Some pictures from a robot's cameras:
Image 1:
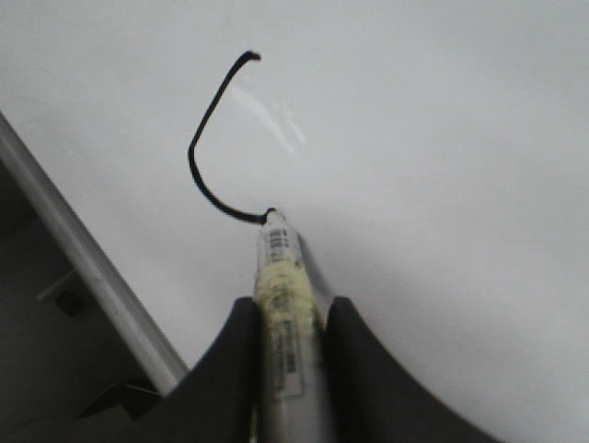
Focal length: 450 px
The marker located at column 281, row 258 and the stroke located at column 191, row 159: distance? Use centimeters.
9.3 cm
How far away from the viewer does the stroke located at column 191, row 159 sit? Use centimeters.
20.2 cm
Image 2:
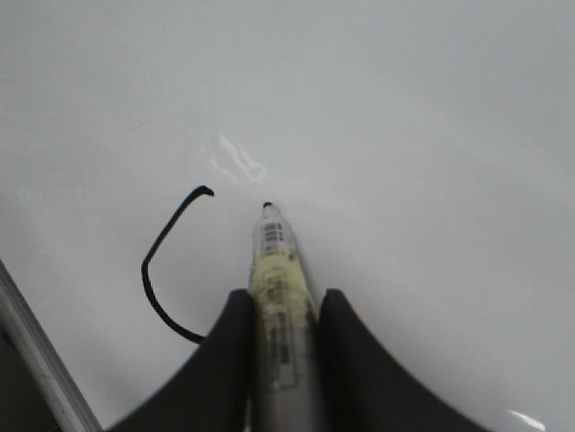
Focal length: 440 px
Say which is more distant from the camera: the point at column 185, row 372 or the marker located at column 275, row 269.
the marker located at column 275, row 269
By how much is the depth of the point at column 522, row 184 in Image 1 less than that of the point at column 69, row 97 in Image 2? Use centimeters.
8.4 cm
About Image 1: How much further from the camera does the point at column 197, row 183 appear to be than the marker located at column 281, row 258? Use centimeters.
7.4 cm
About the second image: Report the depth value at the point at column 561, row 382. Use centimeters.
13.9 cm
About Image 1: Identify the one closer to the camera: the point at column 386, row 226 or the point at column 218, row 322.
the point at column 386, row 226
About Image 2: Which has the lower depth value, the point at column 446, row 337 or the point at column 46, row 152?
the point at column 446, row 337
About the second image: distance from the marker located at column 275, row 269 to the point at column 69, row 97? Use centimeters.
17.7 cm
